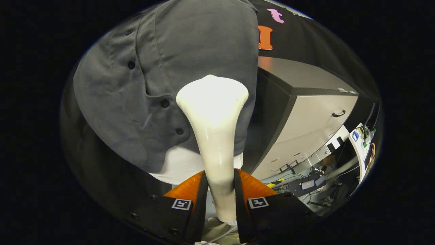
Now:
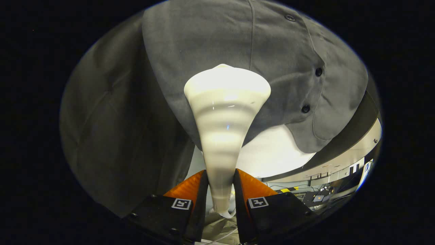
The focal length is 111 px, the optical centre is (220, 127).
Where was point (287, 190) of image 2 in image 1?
[272, 184]
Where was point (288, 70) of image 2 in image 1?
[144, 116]
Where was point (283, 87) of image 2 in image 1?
[149, 126]
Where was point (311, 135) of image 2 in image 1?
hidden
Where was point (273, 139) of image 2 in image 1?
[178, 156]
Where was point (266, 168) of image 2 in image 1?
hidden
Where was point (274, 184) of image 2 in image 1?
hidden
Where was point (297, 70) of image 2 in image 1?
[149, 113]
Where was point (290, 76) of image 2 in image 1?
[147, 119]
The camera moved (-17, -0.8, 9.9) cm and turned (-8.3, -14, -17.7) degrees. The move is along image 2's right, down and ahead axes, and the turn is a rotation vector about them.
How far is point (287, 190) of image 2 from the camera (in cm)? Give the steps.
In image 1: (272, 184)
Lens distortion: too large to triangulate
Estimated depth ≈ 94.1 cm
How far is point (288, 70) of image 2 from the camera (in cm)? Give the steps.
In image 1: (144, 116)
Lens distortion: too large to triangulate
Estimated depth ≈ 10.4 cm
